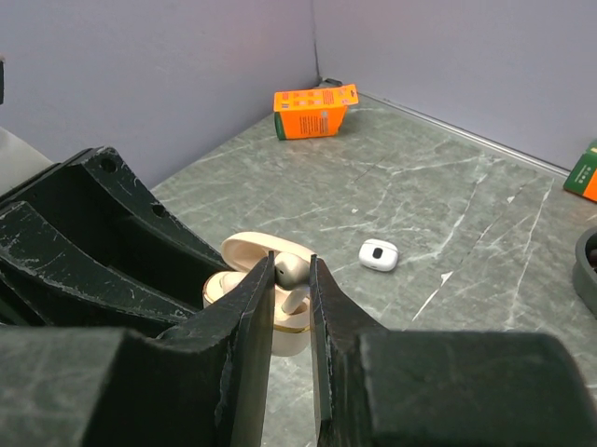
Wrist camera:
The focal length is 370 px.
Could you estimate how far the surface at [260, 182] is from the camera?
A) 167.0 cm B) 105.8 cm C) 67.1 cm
C
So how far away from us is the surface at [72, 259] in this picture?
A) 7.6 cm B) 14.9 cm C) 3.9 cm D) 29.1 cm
B
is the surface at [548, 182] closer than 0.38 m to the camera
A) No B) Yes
A
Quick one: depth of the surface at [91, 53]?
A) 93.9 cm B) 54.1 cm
B
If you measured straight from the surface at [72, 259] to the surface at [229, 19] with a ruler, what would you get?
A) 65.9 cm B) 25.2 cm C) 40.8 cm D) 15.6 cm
A
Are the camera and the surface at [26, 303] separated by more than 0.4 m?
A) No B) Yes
A
